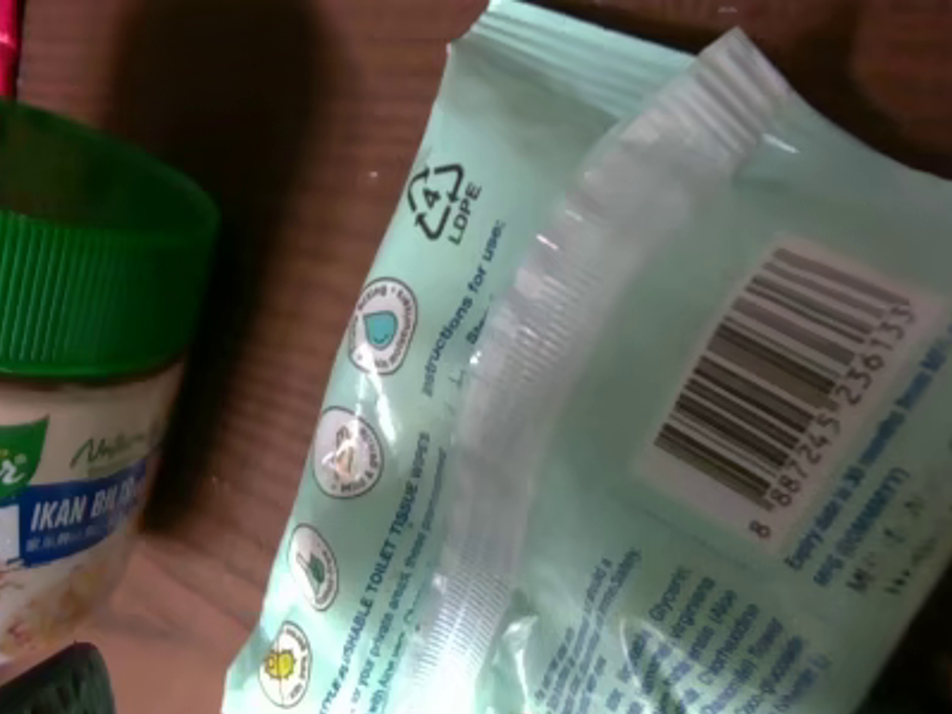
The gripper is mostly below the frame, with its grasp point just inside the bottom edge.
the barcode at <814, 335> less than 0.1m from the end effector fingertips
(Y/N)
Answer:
Y
